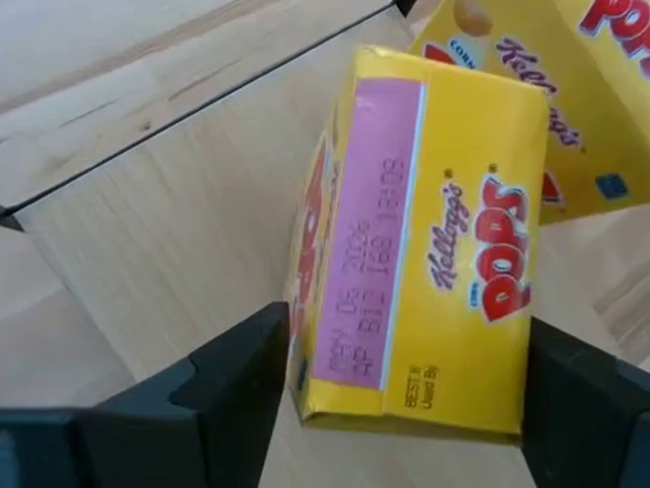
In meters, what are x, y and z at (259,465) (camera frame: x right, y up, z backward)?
(-0.013, -0.043, -0.085)

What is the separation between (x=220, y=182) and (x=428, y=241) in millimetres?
133

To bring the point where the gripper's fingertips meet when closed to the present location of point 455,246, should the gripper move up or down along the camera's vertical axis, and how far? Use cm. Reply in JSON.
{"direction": "up", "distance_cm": 2.0}

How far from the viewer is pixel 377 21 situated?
0.22 m

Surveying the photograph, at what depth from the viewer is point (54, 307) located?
21.6cm

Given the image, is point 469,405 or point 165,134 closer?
point 469,405

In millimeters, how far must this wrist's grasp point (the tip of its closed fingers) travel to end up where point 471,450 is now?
134

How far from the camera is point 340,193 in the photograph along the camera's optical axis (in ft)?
0.27

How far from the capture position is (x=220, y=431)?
2.52 inches

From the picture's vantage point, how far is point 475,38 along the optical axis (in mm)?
104

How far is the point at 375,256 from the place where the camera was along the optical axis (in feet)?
0.26

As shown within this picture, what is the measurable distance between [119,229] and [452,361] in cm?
15.4

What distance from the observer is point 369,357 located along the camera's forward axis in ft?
0.25

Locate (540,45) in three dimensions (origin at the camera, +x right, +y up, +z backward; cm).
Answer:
(4.8, 4.4, -9.5)

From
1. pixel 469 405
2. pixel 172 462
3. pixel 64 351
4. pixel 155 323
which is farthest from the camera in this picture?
pixel 64 351

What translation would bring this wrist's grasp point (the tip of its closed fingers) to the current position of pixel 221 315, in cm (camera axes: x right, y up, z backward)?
(-6.1, -1.0, -8.0)

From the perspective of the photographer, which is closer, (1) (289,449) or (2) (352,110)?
(2) (352,110)

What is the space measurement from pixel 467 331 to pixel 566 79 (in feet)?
0.20

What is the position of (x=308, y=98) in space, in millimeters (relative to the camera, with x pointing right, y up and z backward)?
(-8, 68, -205)

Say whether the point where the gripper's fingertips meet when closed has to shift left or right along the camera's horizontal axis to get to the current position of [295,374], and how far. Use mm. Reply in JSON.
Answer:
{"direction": "left", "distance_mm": 23}

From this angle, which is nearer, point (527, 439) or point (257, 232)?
point (527, 439)

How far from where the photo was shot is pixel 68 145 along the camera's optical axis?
22.5 cm

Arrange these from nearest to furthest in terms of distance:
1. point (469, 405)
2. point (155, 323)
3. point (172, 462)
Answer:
point (172, 462) < point (469, 405) < point (155, 323)

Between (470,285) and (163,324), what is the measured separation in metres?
0.14

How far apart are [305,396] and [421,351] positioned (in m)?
0.02

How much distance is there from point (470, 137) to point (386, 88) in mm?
19

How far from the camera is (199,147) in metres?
0.19
